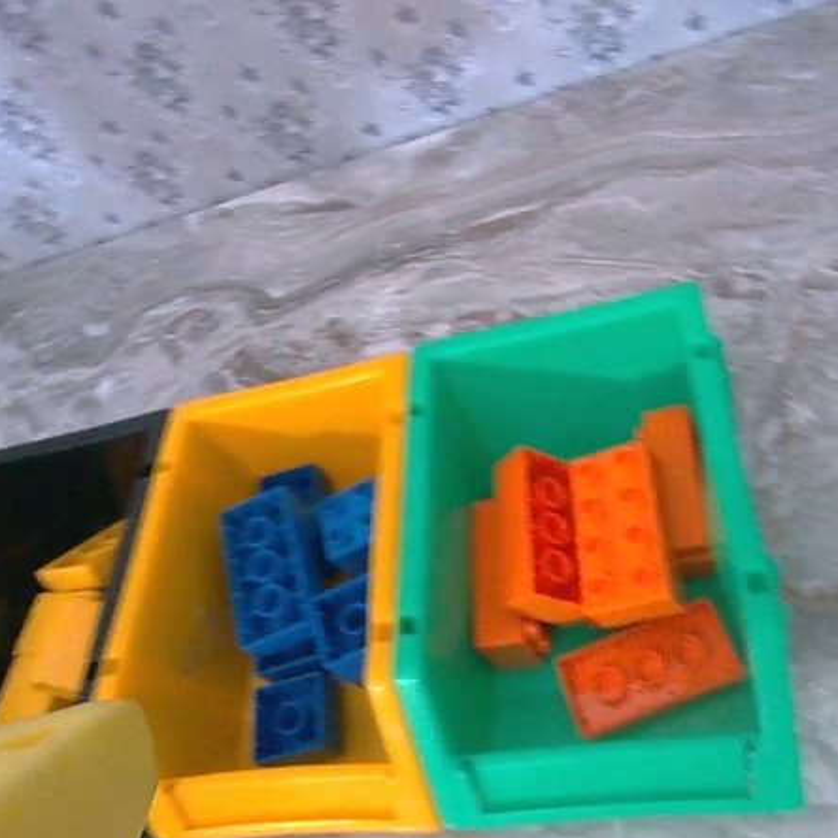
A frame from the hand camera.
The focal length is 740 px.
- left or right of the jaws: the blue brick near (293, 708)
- Pretty sure it's left.
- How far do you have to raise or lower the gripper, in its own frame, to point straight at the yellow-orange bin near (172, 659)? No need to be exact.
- The gripper should go 13 centimetres down.
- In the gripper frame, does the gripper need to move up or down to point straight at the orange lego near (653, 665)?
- The gripper should go down.
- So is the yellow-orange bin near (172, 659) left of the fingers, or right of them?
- The answer is left.
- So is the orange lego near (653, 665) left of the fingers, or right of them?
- Right, as far as I can tell.
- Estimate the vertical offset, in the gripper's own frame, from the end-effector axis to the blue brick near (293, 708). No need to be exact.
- It's 16 centimetres down in the gripper's frame.
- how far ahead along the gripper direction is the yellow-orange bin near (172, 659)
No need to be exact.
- About 16 centimetres.
